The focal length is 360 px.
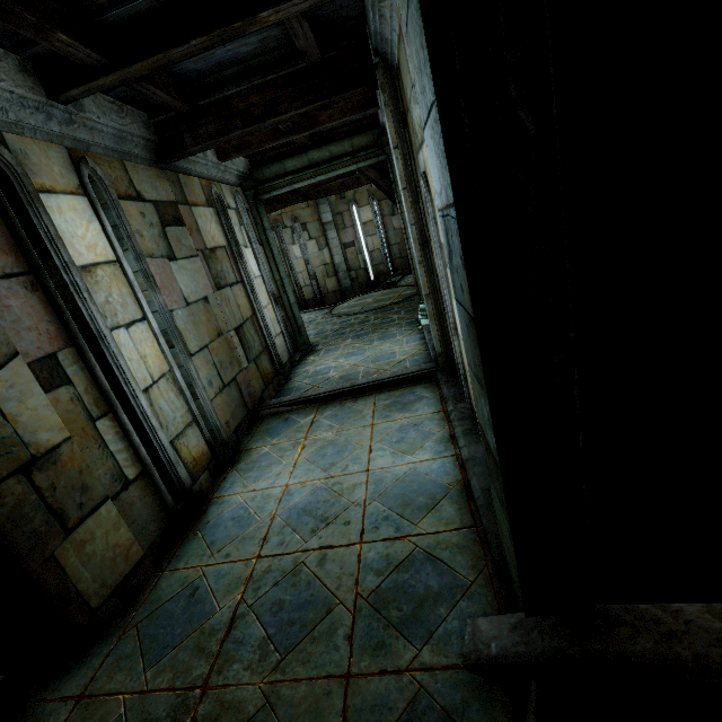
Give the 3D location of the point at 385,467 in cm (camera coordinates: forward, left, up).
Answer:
(383, -26, -113)

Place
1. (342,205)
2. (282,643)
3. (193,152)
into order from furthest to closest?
(342,205)
(193,152)
(282,643)

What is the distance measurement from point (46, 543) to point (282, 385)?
4.67m

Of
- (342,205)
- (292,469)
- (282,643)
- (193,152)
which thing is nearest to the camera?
(282,643)

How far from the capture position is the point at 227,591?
2898 millimetres

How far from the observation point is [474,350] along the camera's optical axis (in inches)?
61.6

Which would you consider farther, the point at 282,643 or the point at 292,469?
the point at 292,469

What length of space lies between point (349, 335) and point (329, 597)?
279 inches

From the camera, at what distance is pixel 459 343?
380 centimetres

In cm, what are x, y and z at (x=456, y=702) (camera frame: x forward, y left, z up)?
(187, -49, -176)

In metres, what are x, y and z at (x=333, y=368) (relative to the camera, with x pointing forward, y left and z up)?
(7.25, 0.56, -0.15)

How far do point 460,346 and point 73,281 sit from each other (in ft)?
12.0

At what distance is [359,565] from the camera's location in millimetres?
2787

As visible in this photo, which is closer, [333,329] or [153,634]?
[153,634]

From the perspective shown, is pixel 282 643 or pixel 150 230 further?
pixel 150 230

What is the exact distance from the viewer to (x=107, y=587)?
293cm

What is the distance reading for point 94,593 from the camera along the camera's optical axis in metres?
2.83

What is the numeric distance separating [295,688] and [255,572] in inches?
40.1

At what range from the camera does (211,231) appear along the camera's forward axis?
5824mm

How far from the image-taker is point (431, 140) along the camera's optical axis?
4.63ft

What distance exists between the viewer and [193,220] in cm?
536

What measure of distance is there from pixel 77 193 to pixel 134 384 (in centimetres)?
189

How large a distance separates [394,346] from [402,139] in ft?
12.9
